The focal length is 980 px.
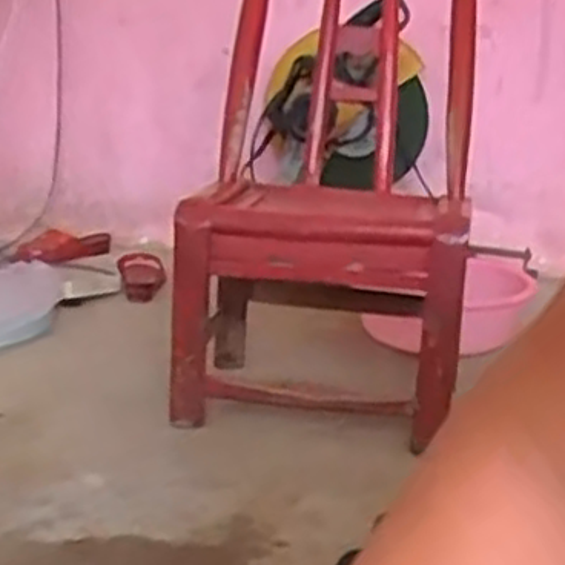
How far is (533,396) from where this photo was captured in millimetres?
333

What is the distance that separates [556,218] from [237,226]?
928 mm

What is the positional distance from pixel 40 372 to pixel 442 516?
124.4 cm

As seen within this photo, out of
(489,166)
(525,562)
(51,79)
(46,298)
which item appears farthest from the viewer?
(51,79)

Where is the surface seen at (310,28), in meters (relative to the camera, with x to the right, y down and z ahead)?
(0.059, -0.518, 2.033)

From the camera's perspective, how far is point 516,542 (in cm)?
32.4

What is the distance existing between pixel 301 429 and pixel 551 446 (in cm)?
97.1

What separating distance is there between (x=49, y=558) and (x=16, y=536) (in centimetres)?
6.5

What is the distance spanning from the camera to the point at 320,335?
5.437ft

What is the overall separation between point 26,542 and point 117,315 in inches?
31.10

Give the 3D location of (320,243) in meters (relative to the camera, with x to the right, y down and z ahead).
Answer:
(0.046, -0.048, 1.200)

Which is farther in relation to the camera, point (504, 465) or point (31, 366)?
point (31, 366)

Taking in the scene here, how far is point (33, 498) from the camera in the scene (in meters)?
1.121

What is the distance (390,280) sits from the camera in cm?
121.5

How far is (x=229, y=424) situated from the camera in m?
1.302

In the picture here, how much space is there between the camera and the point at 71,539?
103.8cm

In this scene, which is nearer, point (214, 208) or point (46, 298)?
point (214, 208)

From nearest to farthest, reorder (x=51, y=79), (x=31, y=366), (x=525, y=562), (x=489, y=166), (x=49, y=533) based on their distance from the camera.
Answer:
(x=525, y=562) < (x=49, y=533) < (x=31, y=366) < (x=489, y=166) < (x=51, y=79)

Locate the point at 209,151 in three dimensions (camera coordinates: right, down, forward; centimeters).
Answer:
(-18.9, -34.3, 261.4)

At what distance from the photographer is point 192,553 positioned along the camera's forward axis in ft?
3.338

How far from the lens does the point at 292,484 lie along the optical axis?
1156mm

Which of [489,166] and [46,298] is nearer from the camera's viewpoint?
[46,298]

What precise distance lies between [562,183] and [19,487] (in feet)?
4.062
